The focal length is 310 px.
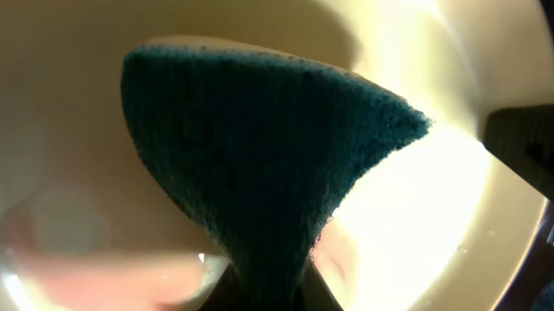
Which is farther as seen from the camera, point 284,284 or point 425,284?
point 425,284

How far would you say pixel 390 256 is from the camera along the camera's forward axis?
0.124 m

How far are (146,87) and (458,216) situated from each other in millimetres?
125

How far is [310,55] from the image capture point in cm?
9.0

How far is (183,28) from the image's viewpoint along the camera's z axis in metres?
0.077

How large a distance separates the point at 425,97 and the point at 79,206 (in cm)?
11.3

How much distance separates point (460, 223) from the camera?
0.129 metres

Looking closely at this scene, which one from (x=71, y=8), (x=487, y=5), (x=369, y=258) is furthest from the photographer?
(x=369, y=258)

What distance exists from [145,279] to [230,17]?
8.3 centimetres

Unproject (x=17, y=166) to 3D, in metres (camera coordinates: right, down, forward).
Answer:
(-0.065, 0.003, 0.075)

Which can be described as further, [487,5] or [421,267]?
[421,267]

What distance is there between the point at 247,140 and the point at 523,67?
0.097 metres

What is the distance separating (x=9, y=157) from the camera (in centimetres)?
7.4

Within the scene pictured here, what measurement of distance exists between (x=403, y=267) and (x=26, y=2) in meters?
0.147

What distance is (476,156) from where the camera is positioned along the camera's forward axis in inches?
4.67

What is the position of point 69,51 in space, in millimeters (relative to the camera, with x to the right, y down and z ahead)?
(-49, -25, 72)

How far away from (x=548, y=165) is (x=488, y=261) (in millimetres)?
61

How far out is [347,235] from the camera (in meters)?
0.114

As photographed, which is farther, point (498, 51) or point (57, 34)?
point (498, 51)

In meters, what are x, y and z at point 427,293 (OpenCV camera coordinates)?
(0.066, 0.061, 0.136)

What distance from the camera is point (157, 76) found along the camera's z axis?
7.0 centimetres

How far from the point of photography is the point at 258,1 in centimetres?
8.0

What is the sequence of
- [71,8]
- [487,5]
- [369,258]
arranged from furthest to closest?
[369,258]
[487,5]
[71,8]
